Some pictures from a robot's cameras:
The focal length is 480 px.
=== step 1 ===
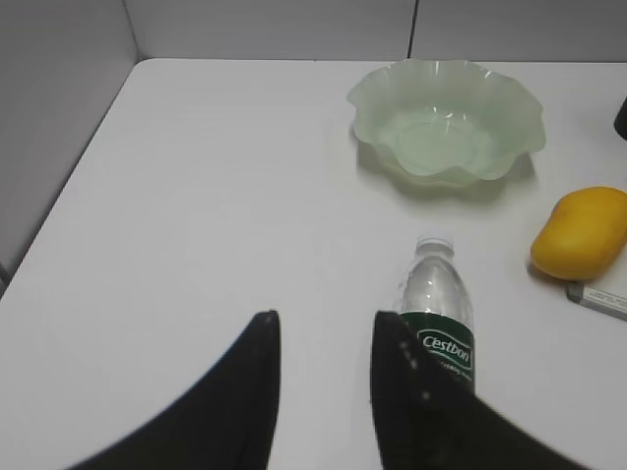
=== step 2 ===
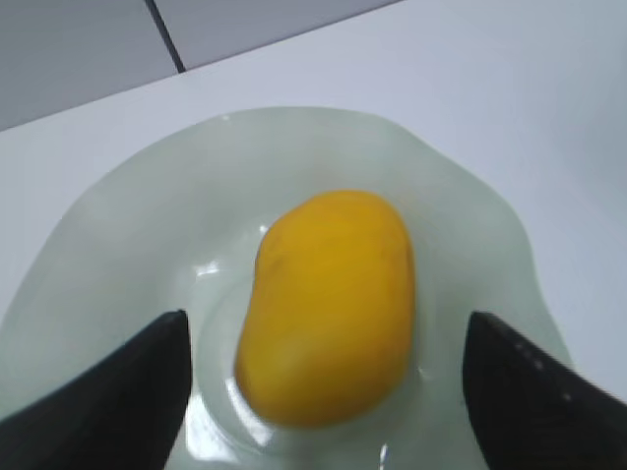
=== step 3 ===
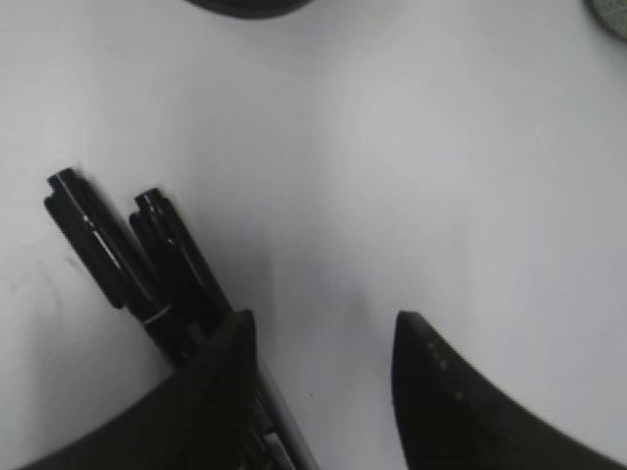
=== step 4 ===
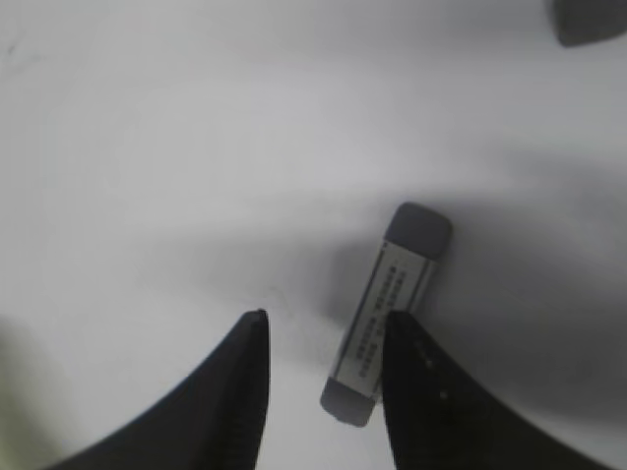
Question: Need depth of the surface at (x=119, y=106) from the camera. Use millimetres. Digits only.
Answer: 156

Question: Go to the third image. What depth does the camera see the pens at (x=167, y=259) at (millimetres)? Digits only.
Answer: 151

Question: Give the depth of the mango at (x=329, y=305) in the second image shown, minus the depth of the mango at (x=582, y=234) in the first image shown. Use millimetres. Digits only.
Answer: -224

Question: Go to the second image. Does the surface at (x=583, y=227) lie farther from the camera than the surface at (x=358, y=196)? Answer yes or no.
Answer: Yes

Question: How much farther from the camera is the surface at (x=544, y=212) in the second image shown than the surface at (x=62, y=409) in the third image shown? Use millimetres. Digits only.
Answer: 98

